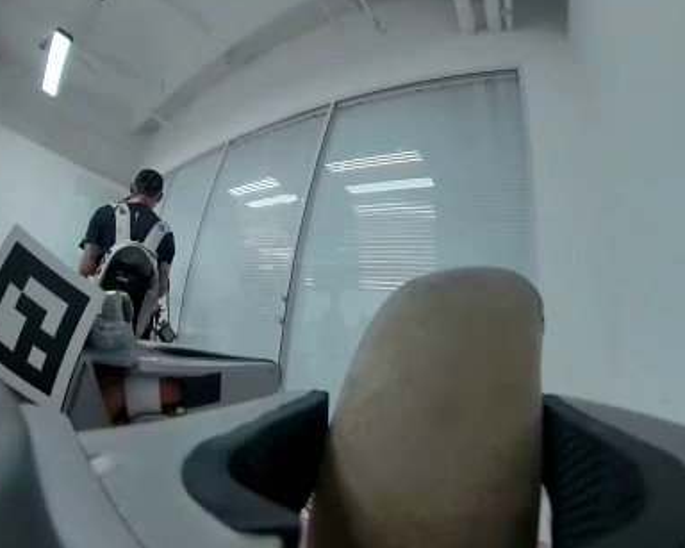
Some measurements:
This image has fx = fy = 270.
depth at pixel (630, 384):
37 cm
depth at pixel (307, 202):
142 cm
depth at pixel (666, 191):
26 cm
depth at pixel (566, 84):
76 cm
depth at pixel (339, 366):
110 cm
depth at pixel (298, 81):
182 cm
